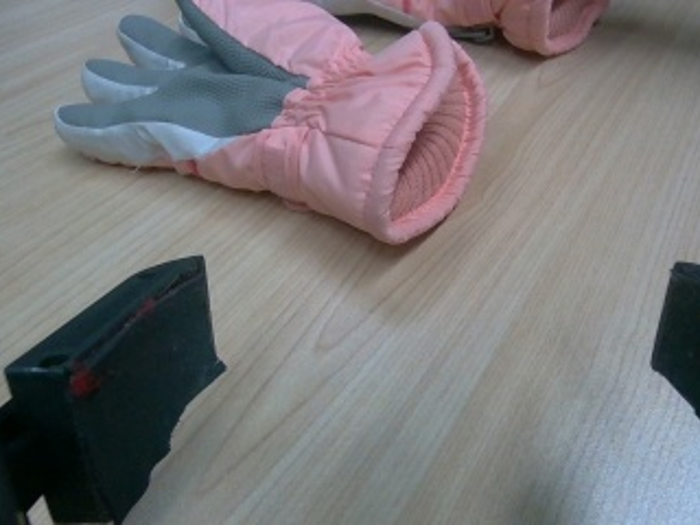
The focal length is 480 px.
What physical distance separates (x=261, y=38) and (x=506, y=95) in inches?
4.92

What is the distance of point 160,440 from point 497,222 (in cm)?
14.1

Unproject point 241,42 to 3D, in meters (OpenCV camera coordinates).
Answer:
(-0.048, -0.098, 0.215)

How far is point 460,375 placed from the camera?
0.454 feet

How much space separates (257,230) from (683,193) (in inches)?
6.75

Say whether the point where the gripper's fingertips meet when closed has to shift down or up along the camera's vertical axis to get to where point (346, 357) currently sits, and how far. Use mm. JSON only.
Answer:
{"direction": "down", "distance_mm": 22}

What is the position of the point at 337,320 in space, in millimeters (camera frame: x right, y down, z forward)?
(-4, 19, 157)

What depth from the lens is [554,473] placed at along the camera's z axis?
0.117m

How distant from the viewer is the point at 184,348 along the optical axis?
8.6 cm

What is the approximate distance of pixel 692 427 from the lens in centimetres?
11.9

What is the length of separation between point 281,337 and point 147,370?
0.081m

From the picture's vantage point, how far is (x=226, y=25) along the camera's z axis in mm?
223

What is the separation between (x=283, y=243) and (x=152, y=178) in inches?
3.21

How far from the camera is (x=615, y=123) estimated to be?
0.216m

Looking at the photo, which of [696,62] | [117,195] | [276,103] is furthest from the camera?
[696,62]

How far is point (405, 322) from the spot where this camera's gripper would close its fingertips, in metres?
0.043

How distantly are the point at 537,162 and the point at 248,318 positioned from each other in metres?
0.137

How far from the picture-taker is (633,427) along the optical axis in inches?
4.78

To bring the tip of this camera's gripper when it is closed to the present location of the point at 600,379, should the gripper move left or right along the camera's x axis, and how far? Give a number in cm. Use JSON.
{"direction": "right", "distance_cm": 5.4}

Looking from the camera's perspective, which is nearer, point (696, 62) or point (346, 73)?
point (346, 73)

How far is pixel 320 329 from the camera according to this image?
0.156 m

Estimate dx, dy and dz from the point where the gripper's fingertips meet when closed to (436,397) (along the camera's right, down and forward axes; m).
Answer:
(0.006, 0.031, 0.023)

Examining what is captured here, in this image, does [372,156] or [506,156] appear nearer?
[372,156]

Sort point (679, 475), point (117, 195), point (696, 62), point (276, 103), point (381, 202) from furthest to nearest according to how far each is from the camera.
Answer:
point (696, 62), point (117, 195), point (276, 103), point (381, 202), point (679, 475)

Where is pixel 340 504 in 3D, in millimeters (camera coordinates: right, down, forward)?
(-2, 60, 119)

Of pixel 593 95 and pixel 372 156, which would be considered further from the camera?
pixel 593 95

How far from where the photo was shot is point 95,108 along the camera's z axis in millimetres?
228
